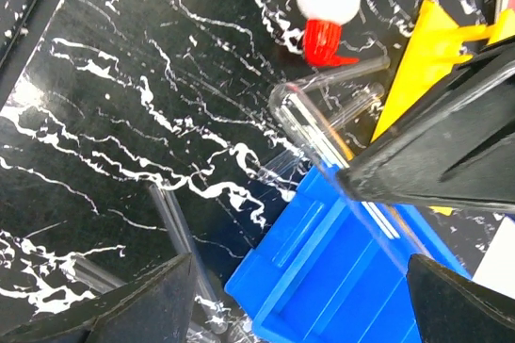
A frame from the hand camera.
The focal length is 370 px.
<question>If the gripper moves 20 centimetres in the direction it points, is it still short of the blue bin at column 321, row 289, or not?</question>
<answer>nope</answer>
<question>tcp to the test tube at column 164, row 199 along the approach axis, how far
I need it in centimetres.</question>
<answer>15.0</answer>
<question>Camera view: the blue bin at column 321, row 289 left or right of the gripper?</question>
<answer>right</answer>
<question>If you want to line up with the bottle at column 329, row 6, is it a left or a right move?</question>
<answer>right</answer>
<question>Is the tool tip left of the test tube at column 164, row 199?</question>
<answer>nope</answer>
